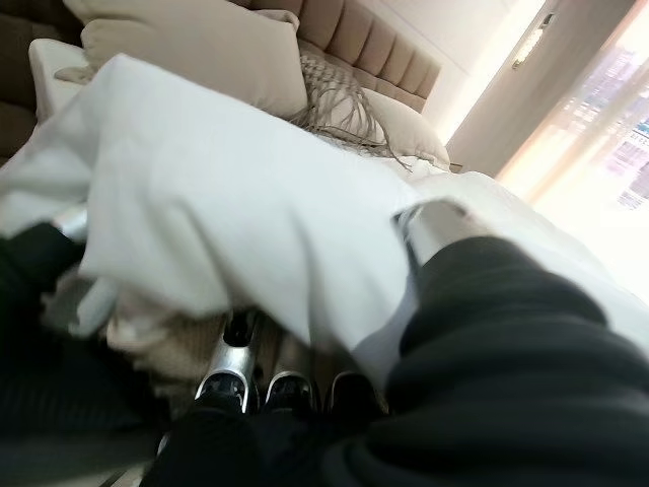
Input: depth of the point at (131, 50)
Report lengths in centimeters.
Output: About 66.0 cm from the camera.
